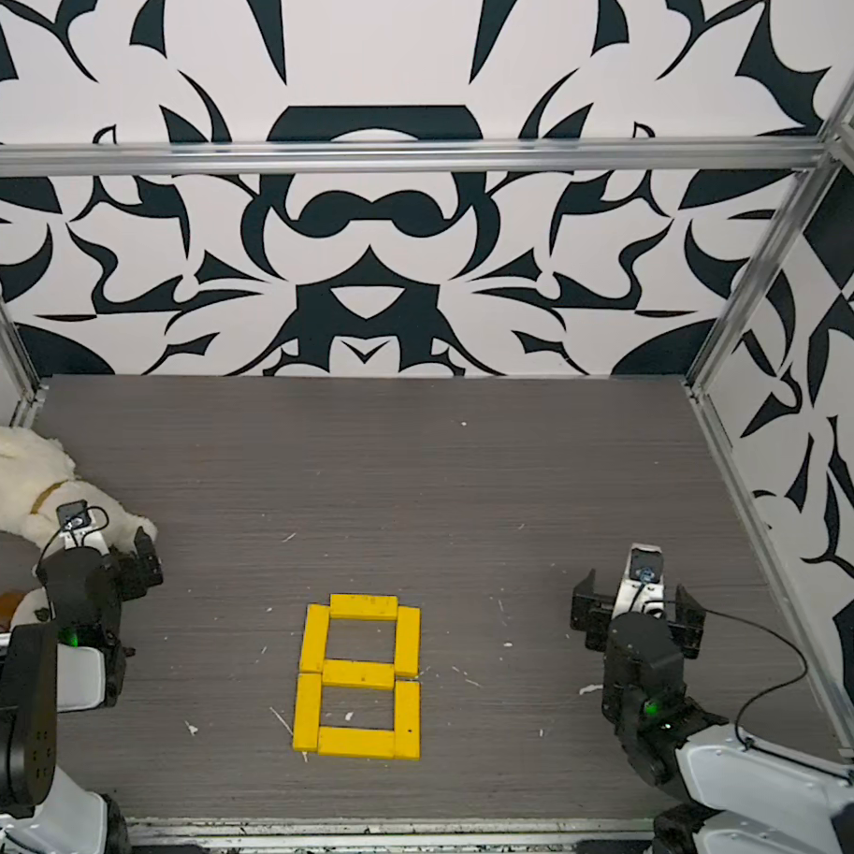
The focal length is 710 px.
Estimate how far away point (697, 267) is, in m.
1.11
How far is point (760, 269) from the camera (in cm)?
107.8
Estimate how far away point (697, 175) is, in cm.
98.7
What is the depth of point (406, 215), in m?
1.03
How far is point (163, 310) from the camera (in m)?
1.17
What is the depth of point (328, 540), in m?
1.03
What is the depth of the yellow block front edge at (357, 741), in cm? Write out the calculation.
Opposite edges: (318, 741), (396, 741)
Physical size ≈ 9.2 cm
Size in the image = 396 - 318 = 78 px
Depth = focal length · physical size / size in the image = 710 · 9.2 / 78 = 83.7 cm
